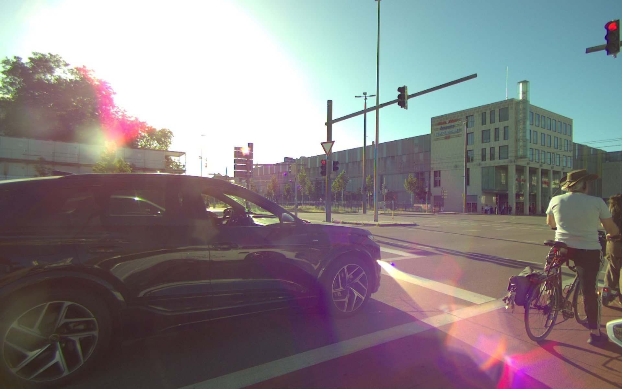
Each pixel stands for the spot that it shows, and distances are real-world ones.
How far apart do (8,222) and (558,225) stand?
5142 millimetres

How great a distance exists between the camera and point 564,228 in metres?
3.47

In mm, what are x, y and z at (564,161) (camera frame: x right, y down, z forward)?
(57214, -7763, 72613)

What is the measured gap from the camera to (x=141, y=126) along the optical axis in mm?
66524

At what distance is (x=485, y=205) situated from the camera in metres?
60.0

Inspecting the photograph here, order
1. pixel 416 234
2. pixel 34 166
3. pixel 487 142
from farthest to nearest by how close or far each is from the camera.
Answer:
pixel 487 142 → pixel 34 166 → pixel 416 234

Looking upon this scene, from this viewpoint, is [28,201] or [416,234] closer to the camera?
[28,201]

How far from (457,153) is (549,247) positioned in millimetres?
71565

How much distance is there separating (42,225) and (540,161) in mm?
81273

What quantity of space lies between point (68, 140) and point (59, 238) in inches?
1884

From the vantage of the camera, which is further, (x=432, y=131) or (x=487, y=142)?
(x=432, y=131)

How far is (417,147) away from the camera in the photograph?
7700 cm

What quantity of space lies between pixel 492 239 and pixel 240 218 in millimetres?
10000

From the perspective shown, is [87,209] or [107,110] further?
[107,110]

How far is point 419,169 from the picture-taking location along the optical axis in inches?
3008

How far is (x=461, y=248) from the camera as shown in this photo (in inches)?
366

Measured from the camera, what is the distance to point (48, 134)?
4531 centimetres

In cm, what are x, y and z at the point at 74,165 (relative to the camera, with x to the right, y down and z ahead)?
(-3022, -384, 4033)

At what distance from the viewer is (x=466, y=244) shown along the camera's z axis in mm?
10100

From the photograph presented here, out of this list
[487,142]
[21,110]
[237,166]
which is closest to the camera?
[237,166]

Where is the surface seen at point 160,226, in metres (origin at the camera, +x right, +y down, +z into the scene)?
(-1.33, 0.24, 2.78)

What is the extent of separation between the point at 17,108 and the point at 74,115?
31.3ft

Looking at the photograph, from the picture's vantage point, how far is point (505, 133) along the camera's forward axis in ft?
200
